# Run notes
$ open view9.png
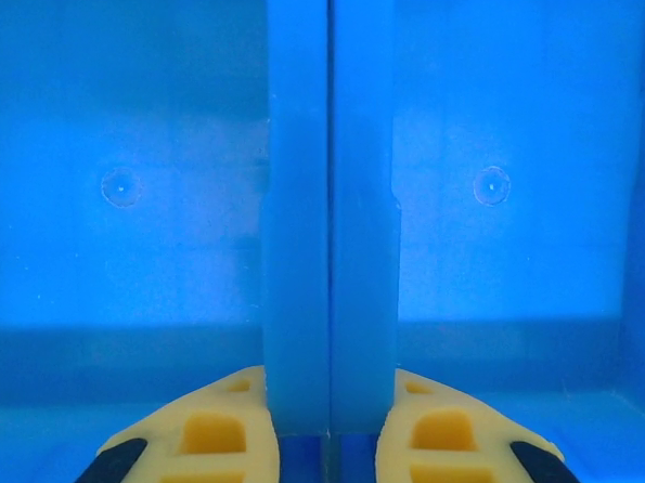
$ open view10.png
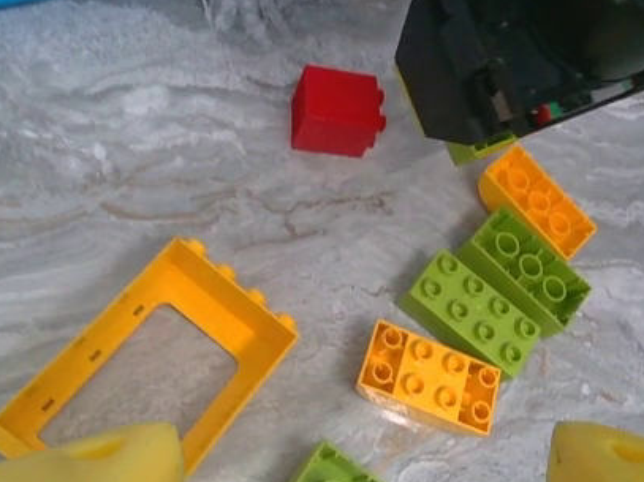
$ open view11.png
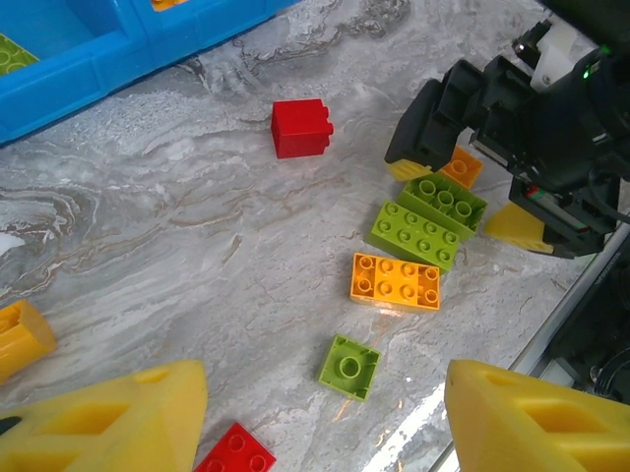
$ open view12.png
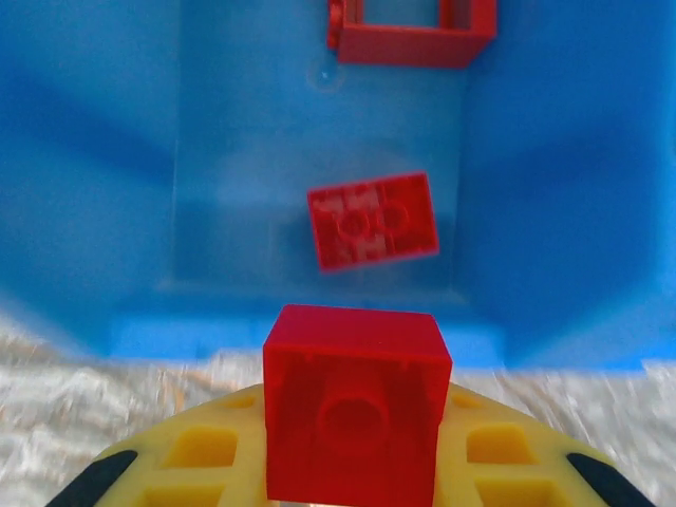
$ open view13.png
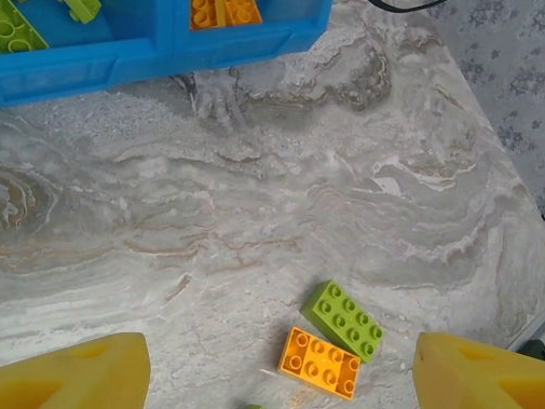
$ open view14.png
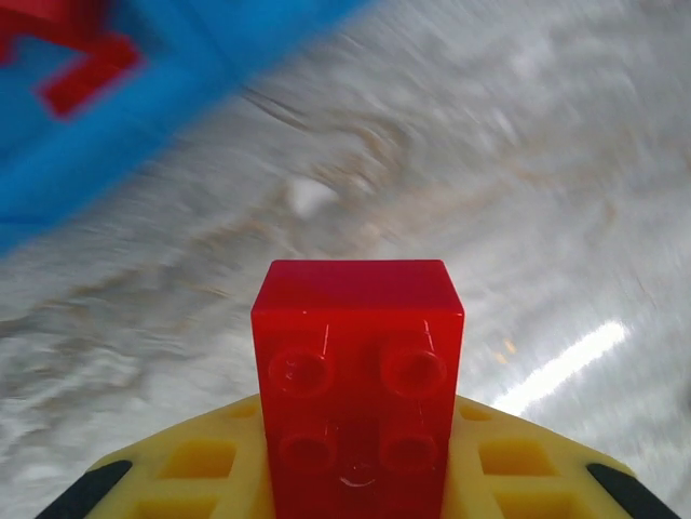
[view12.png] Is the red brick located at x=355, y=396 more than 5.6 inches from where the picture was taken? No.
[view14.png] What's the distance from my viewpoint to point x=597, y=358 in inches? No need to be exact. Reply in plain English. It's roughly 8 inches from the lens.
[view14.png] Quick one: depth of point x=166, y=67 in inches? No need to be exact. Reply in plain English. Somewhere near 6 inches.
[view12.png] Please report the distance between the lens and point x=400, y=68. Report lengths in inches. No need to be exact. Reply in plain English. Roughly 7 inches from the viewpoint.
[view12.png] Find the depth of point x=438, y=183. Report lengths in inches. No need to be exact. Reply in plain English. Roughly 7 inches from the viewpoint.
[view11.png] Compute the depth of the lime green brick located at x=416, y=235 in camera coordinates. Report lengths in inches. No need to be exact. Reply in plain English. I'd say 11 inches.
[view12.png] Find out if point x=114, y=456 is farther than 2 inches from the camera Yes.
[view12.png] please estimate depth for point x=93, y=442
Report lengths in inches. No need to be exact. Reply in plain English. 7 inches.
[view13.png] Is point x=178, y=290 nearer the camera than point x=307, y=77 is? Yes.
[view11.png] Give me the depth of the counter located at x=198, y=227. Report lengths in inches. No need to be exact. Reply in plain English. Close to 11 inches.
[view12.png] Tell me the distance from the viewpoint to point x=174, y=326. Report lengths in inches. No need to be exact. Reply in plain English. Estimated at 5 inches.
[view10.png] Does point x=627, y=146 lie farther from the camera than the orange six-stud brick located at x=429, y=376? Yes.
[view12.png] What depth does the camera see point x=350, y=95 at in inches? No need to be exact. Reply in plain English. 7 inches, roughly.
